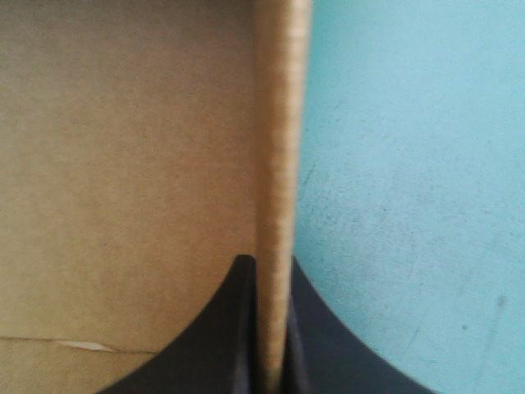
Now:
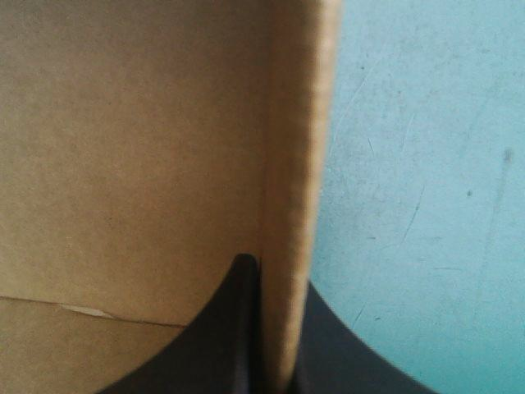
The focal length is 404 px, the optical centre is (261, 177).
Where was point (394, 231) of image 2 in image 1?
[395, 346]
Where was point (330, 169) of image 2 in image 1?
[348, 282]
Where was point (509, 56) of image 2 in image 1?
[507, 220]
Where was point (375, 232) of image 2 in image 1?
[379, 344]
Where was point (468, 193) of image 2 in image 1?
[464, 327]
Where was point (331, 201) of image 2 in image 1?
[346, 309]
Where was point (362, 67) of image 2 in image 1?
[385, 209]
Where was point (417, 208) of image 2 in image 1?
[417, 331]
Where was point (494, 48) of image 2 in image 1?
[494, 212]
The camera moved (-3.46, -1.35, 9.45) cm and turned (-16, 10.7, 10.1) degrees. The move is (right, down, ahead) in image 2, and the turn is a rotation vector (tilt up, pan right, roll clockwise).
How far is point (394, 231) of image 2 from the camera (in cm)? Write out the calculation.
In image 1: (395, 346)
Lens distortion: small
With the camera's turn undone = (395, 346) rotated by (16, -10.7, -10.1) degrees = (324, 204)
Disparity in x = 324 - 394 = -70 px
Pixels from centre = 324 - 261 = 63 px
Depth = (focal length * move right - pixels from centre * move ahead) / disparity = (404 * (-3.46) - 63 * 9.45) / (-70) = (-1397.84 - 595.35) / (-70) = -1993.19 / (-70) = 28.5 cm
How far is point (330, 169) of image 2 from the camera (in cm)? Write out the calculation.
In image 1: (348, 282)
Lens distortion: small
With the camera's turn undone = (348, 282) rotated by (16, -10.7, -10.1) degrees = (276, 157)
Disparity in x = 276 - 330 = -54 px
Pixels from centre = 276 - 261 = 15 px
Depth = (focal length * move right - pixels from centre * move ahead) / disparity = (404 * (-3.46) - 15 * 9.45) / (-54) = (-1397.84 - 141.75) / (-54) = -1539.59 / (-54) = 28.5 cm
